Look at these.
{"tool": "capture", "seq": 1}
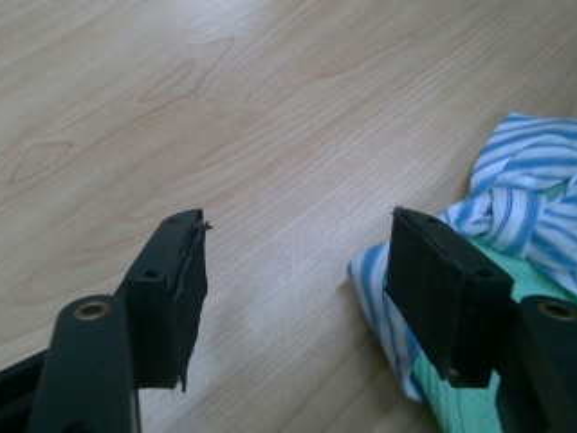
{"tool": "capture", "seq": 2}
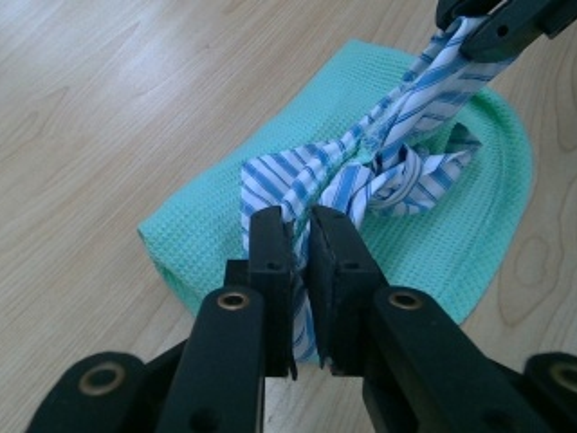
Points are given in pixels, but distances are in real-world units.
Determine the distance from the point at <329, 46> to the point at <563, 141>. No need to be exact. 139 millimeters
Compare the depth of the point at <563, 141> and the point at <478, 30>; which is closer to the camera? the point at <478, 30>
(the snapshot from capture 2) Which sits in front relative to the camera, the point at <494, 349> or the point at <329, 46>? the point at <494, 349>
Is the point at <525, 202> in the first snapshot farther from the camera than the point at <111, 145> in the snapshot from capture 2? no
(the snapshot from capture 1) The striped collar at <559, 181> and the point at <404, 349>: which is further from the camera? the striped collar at <559, 181>
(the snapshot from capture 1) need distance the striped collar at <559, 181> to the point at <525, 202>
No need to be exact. 25 millimeters
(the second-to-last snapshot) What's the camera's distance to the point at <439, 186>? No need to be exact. 179 millimeters
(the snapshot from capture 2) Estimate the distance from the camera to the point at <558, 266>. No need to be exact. 175 millimeters
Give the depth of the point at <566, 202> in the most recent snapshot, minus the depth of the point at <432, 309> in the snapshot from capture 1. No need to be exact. 106 millimeters
